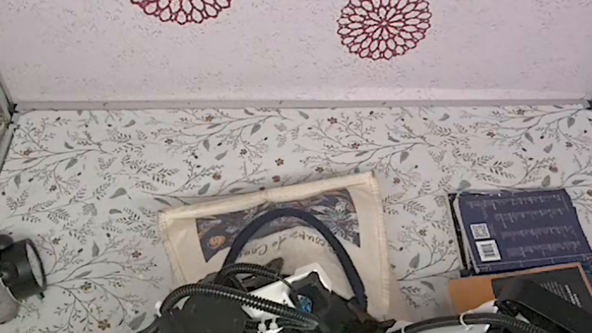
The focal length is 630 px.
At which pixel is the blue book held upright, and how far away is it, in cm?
(493, 227), 99.6 cm
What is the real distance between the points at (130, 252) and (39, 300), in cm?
15.3
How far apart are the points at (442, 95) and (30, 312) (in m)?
0.860
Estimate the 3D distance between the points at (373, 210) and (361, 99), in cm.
40.1
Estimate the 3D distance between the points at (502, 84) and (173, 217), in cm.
72.8
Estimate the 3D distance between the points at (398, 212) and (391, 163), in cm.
10.8
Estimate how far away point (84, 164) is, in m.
1.147
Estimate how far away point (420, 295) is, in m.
0.980
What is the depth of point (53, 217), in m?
1.072
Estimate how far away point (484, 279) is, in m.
0.940
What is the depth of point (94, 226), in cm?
106.1
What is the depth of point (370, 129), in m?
1.202
